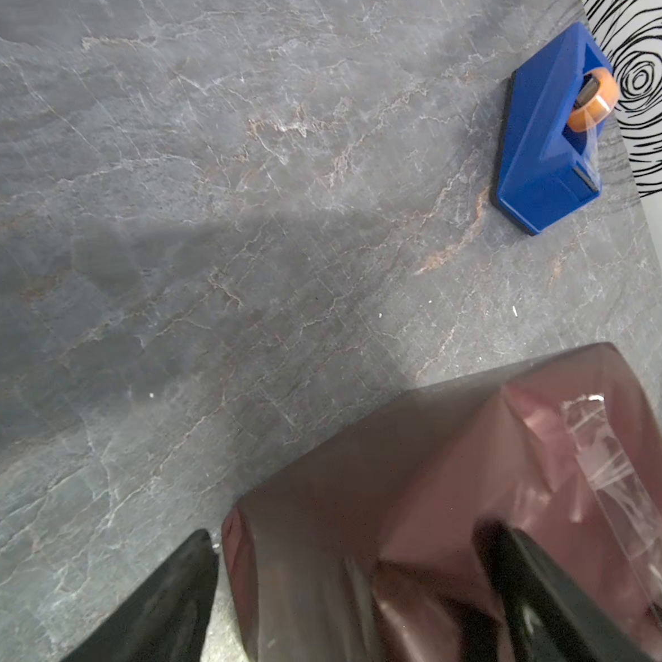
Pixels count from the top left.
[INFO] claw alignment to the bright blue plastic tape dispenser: Right 0.151 meters; up 0.078 meters
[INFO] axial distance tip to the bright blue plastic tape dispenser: 0.270 meters
